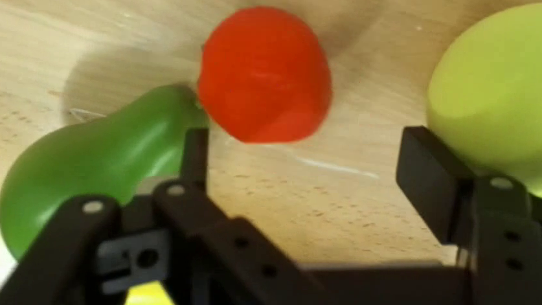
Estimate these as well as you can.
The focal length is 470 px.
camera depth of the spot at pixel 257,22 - 15.4 cm.
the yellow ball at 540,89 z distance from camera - 13.2 cm.
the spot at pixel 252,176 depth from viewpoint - 22.7 cm.
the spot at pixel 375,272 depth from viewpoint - 9.4 cm.
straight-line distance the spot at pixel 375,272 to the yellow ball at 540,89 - 7.5 cm.
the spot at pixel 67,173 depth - 16.0 cm.
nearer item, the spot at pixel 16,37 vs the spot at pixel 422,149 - The spot at pixel 422,149.
